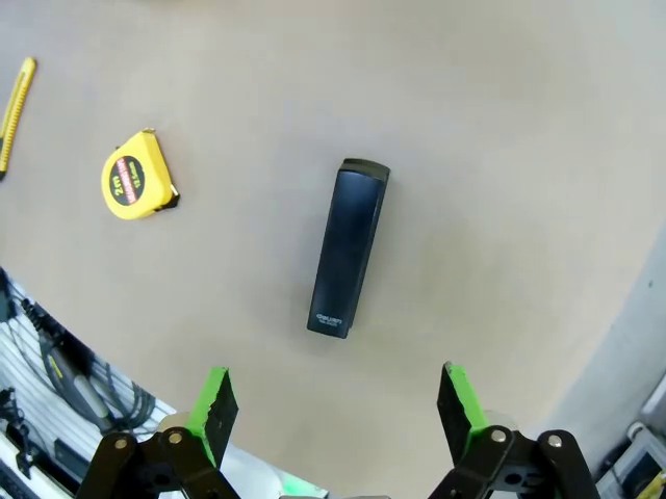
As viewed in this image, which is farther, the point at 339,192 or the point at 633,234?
the point at 633,234

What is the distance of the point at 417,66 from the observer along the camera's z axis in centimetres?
24.0

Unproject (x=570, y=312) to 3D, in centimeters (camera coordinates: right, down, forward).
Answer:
(18.9, 4.3, 25.8)

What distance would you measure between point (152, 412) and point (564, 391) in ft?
1.75

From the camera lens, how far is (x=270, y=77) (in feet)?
0.83

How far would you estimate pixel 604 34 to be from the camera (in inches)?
8.34

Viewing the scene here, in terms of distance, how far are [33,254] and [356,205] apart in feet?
1.13

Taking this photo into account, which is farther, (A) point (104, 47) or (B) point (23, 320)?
(B) point (23, 320)

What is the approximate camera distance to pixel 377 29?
0.781 feet

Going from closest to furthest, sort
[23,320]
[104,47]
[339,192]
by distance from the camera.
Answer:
[339,192]
[104,47]
[23,320]

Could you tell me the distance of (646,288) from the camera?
104.9cm

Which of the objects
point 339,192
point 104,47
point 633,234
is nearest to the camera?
point 339,192

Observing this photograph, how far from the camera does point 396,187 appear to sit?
0.26 metres

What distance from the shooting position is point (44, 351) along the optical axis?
0.47 meters

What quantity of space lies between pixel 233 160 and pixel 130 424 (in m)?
0.46

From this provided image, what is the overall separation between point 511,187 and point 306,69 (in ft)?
0.56

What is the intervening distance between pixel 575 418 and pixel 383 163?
4.818 feet

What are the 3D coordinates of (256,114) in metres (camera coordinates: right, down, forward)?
(-0.056, -0.105, 0.260)

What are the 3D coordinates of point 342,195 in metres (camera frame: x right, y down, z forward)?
(0.005, -0.036, 0.213)

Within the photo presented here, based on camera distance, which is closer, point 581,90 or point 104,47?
point 581,90

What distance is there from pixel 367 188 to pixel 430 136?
0.252 feet

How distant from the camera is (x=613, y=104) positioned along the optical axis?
8.80 inches

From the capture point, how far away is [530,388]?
0.27 metres
